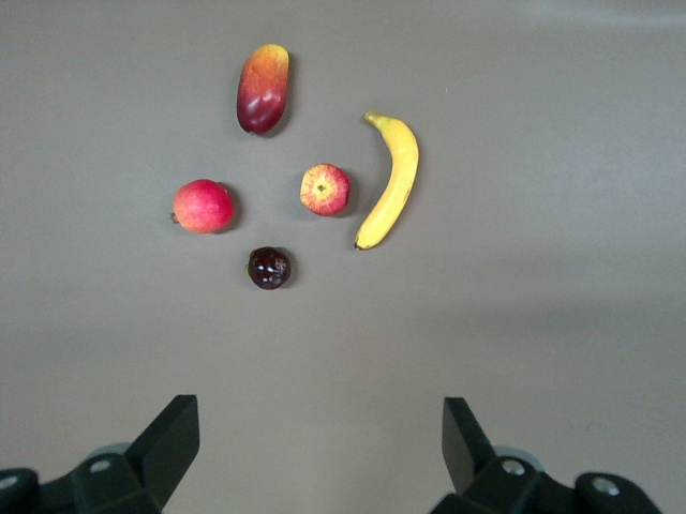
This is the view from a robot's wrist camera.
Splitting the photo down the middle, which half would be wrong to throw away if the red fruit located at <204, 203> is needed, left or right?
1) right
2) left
2
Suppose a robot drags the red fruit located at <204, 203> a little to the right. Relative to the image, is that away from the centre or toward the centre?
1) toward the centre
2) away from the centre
1
